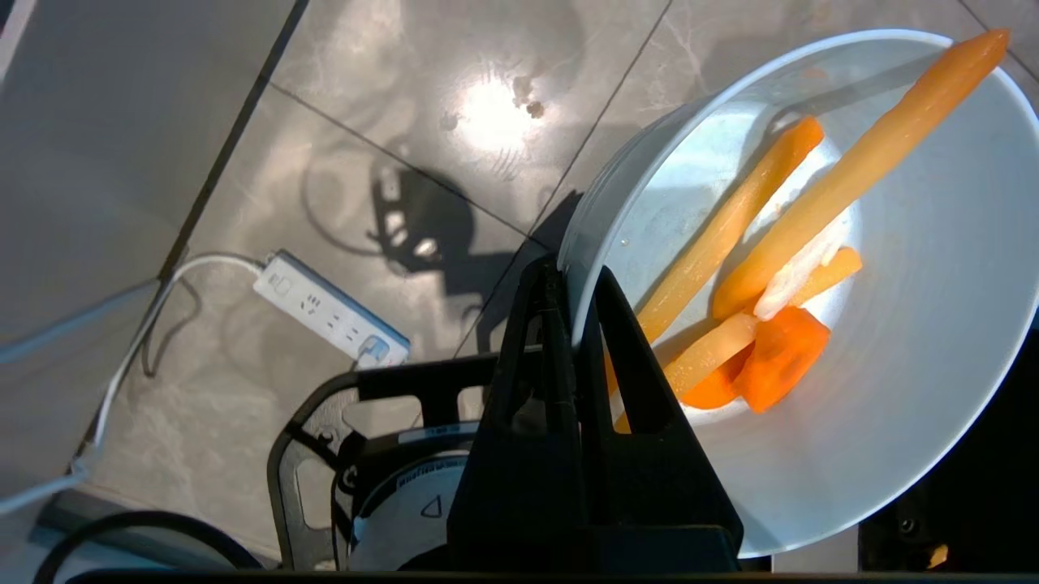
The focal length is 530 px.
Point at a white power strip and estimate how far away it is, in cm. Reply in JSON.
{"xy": [290, 285], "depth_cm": 66.1}
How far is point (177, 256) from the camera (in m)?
0.65
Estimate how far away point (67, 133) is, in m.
0.32
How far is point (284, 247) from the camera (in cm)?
67.5
